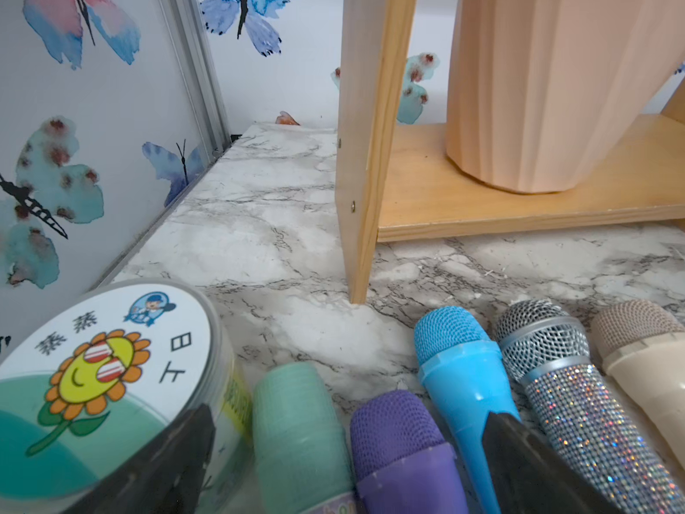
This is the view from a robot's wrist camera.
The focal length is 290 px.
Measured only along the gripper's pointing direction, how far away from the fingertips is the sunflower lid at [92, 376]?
0.5 inches.
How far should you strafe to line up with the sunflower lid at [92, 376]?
Left: 3.6 inches.
